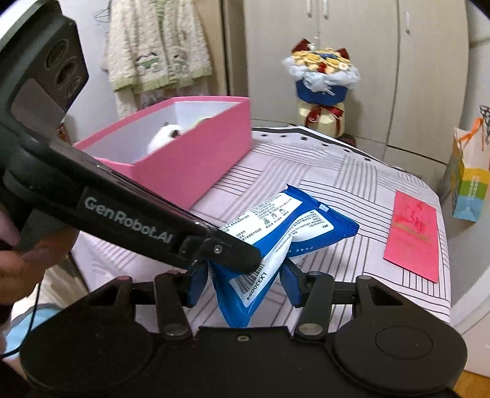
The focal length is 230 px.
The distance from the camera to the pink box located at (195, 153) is 29.9 cm.
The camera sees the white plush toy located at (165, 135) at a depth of 37.7 cm.
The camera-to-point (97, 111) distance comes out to 123.9 cm.
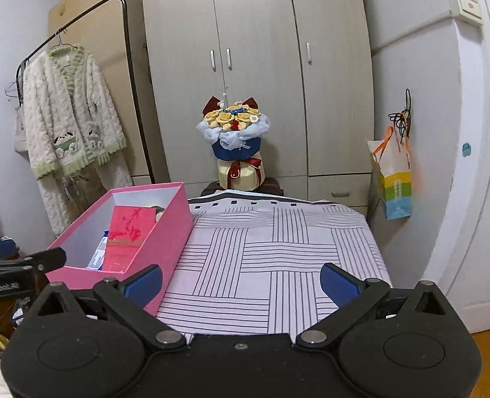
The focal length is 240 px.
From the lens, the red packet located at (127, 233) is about 40.8 cm away.
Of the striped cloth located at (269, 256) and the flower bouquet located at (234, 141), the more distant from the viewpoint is the flower bouquet.
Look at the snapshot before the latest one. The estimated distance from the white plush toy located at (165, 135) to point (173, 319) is 37.8 cm.
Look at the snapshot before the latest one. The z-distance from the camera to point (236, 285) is 12.4 cm.
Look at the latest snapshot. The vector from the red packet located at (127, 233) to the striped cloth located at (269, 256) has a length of 26.5 cm.
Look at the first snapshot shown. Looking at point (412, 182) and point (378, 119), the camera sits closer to point (412, 182).
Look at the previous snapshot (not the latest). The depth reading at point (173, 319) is 6.1 cm.
